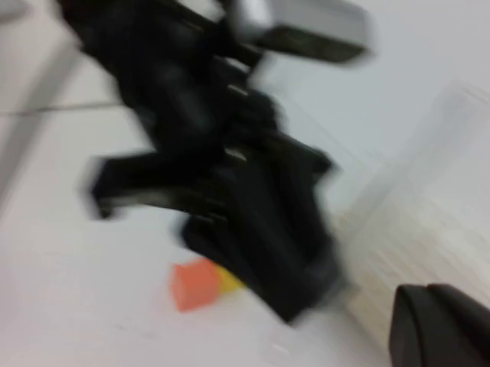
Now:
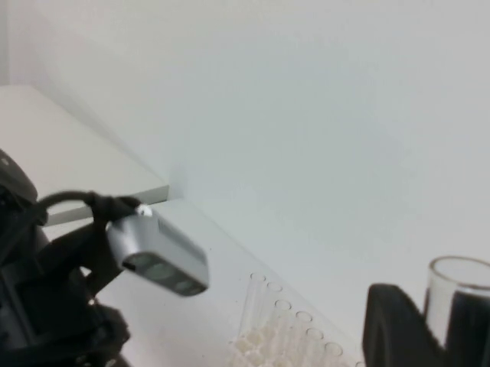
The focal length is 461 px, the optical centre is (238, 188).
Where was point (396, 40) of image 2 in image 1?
out of view
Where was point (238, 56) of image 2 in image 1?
out of view
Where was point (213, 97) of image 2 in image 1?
out of view
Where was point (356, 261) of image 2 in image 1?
[445, 136]
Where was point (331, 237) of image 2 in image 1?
[419, 111]
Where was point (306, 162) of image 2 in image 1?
[403, 27]
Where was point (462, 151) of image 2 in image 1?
out of view
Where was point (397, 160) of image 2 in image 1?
out of view
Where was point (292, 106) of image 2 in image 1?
out of view
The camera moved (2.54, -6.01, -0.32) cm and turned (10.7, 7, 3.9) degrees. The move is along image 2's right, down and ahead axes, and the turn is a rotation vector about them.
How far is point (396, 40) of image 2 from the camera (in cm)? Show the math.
Match in image 1: out of view, so can't triangulate
Depth ≈ 48.6 cm
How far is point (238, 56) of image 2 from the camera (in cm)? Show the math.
Match in image 1: out of view, so can't triangulate
Depth ≈ 64.8 cm
